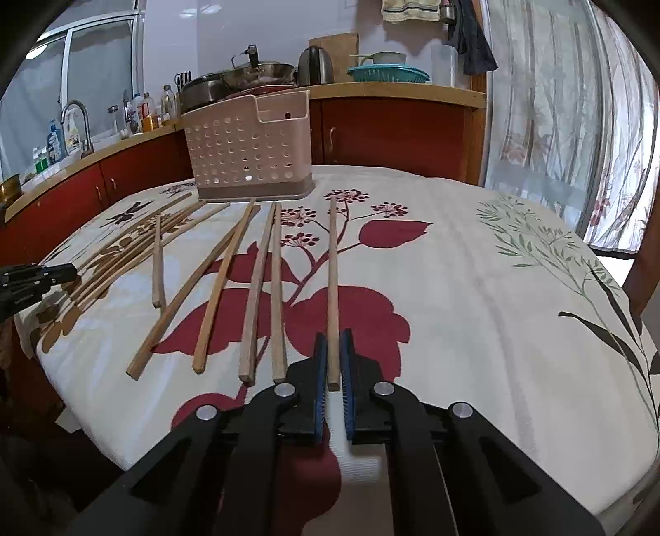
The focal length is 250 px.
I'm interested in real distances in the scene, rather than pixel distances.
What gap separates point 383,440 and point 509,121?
4.630 feet

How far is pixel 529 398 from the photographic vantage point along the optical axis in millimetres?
90

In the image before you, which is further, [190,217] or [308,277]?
[190,217]

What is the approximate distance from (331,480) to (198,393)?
0.08 metres

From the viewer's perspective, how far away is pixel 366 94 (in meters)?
0.47

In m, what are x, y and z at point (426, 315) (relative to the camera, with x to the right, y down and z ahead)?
(0.056, 0.022, 0.144)

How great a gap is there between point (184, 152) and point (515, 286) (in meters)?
1.19

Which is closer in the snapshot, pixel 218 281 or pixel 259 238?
pixel 218 281

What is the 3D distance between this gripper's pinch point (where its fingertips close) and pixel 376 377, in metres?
0.04

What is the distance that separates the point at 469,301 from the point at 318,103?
628mm

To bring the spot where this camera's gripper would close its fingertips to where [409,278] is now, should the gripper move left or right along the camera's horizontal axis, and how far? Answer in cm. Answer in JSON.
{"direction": "right", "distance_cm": 5.3}

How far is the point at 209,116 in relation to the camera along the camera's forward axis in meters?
0.25

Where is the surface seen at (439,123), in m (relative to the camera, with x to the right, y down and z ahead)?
(0.241, -0.348, 0.455)

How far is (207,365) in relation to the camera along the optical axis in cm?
12.0

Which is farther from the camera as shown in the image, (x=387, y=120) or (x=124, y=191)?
(x=124, y=191)

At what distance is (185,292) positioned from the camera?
16.6 cm

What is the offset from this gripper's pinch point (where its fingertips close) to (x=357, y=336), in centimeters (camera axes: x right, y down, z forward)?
(1.2, -0.5, 0.6)

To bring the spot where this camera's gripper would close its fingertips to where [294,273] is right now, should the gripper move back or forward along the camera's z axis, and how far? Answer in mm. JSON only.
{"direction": "forward", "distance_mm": 56}

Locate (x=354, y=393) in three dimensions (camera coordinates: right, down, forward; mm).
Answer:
(7, 39, 79)

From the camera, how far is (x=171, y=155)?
2.738 feet

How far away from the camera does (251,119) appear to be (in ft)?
0.83

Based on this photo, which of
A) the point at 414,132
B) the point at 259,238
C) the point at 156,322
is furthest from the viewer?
the point at 414,132

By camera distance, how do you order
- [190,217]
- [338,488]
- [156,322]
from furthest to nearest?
[190,217] → [156,322] → [338,488]

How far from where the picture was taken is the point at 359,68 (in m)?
0.67

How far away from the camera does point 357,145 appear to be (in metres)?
0.58

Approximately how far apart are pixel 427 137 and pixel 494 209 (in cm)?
30.4

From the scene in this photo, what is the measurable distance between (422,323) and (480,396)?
56 millimetres
